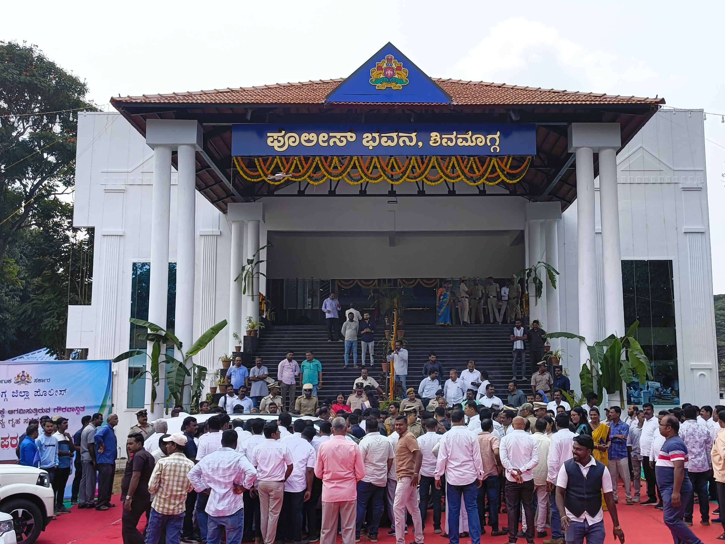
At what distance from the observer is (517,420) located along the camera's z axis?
27.4 feet

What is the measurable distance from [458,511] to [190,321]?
932 cm

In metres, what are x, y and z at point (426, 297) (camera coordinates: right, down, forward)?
(2.28, 0.89, 28.73)

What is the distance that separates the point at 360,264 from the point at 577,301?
30.5 feet

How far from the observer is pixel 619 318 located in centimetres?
1649

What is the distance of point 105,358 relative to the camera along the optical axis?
2387 centimetres

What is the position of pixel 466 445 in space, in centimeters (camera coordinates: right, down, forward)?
(108, 180, 842)

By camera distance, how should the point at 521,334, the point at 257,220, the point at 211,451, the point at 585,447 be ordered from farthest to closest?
the point at 257,220, the point at 521,334, the point at 211,451, the point at 585,447

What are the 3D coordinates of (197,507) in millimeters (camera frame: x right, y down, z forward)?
(-1783, 2560, 8987)

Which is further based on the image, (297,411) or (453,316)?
(453,316)

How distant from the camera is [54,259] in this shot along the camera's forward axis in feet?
115

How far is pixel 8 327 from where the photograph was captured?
3497 cm

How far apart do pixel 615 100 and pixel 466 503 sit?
1028 cm

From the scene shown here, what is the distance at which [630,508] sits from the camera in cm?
1103

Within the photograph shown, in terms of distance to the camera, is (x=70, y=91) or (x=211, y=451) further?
(x=70, y=91)

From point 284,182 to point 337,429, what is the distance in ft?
51.1

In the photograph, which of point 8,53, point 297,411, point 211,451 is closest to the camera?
point 211,451

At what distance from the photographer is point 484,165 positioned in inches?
715

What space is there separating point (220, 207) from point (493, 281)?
8.19m

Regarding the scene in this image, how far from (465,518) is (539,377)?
809cm

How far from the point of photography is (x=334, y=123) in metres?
16.7

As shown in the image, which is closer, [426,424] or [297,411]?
[426,424]

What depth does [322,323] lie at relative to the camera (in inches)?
1042
